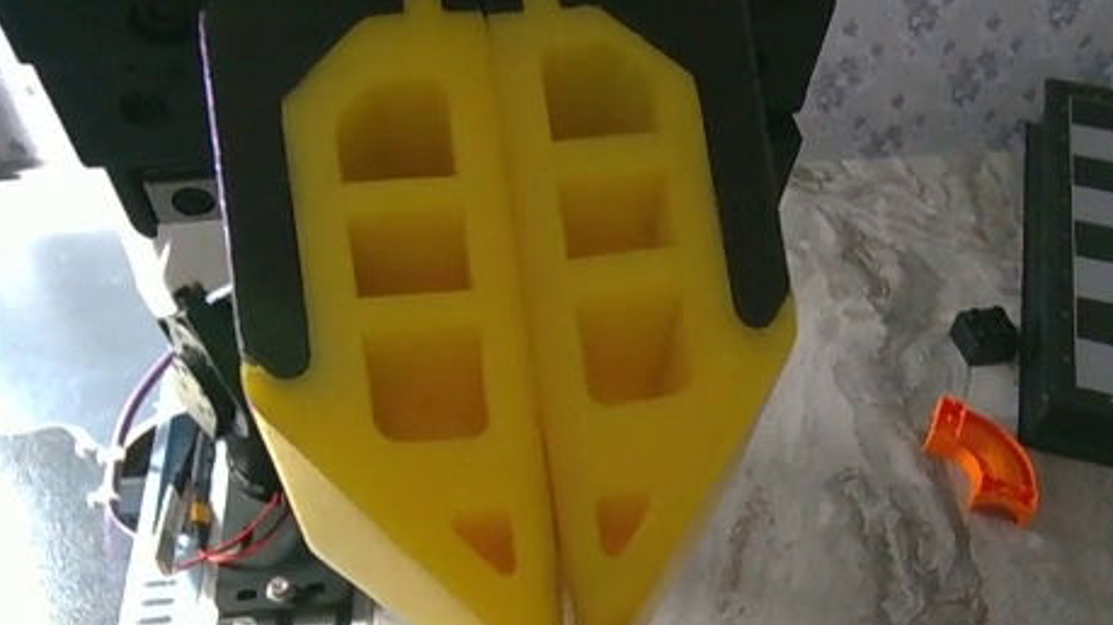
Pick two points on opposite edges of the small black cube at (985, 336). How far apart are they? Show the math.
True span ≈ 4.1 cm
Endpoints: (954, 340), (1020, 333)
Apparent span = √((1020 − 954)² + (340 − 333)²) = 66 px
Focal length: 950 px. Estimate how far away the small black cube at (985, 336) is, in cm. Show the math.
Depth = focal length × true span / apparent span = 950 × 4.1 / 66 = 59.0 cm
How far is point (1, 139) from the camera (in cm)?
70.5
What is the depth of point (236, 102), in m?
0.087
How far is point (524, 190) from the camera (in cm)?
8.8
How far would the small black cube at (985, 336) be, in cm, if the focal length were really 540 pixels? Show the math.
Depth = focal length × true span / apparent span = 540 × 4.1 / 66 = 33.5 cm
